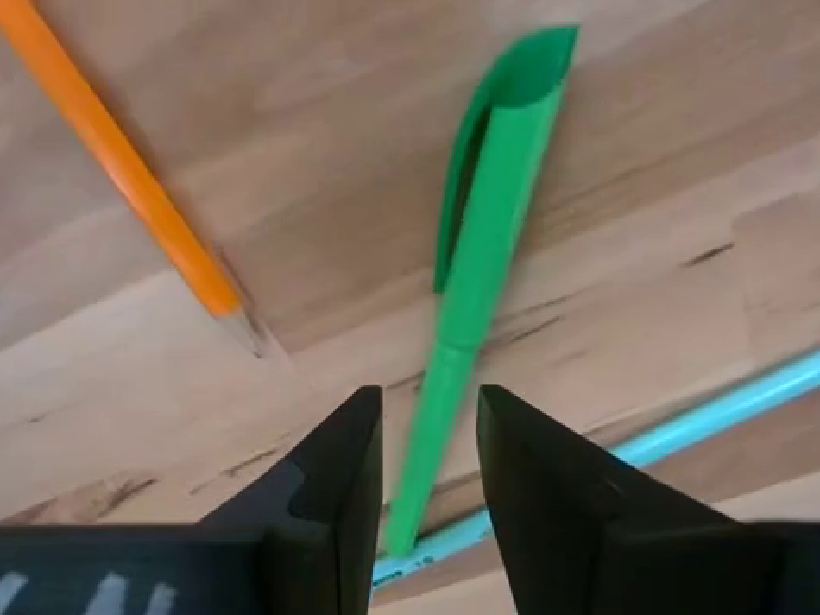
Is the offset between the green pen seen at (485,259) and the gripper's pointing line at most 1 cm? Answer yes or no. no
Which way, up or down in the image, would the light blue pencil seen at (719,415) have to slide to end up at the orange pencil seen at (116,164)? up
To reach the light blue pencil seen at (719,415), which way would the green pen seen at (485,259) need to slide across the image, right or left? right
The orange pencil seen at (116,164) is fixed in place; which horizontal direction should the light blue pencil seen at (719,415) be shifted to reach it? left
